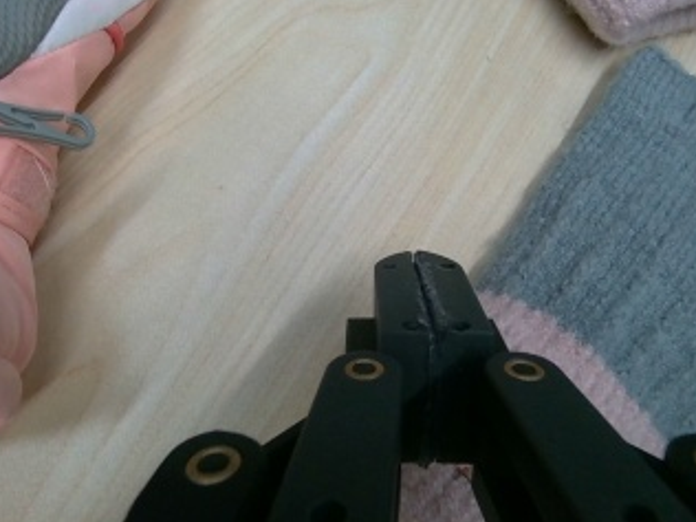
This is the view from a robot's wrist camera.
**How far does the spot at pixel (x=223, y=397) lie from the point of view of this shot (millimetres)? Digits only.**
115

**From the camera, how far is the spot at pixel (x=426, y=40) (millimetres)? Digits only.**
151

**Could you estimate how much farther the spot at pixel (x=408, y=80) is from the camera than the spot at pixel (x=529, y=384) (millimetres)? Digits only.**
79

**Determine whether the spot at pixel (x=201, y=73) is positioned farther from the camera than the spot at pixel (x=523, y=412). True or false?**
True.

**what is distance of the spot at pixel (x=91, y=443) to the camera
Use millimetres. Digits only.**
111

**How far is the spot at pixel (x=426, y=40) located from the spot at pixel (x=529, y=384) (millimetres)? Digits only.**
121

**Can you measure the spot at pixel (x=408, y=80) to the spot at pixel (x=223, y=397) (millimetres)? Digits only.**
105

